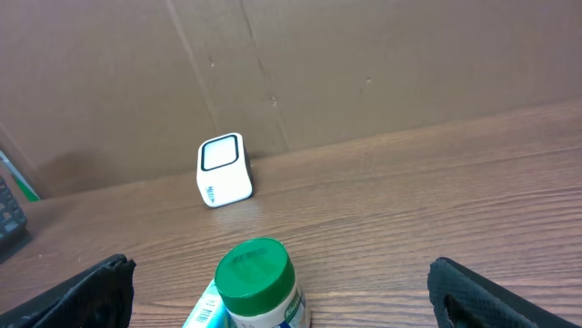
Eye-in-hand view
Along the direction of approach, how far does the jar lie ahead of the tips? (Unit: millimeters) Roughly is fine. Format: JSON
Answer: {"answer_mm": 106}
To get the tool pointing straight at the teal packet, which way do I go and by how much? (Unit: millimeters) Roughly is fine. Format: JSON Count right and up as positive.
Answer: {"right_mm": -66, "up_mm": -160}
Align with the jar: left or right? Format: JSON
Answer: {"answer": "left"}
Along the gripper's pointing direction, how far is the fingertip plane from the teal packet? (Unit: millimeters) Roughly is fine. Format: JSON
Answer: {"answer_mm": 109}
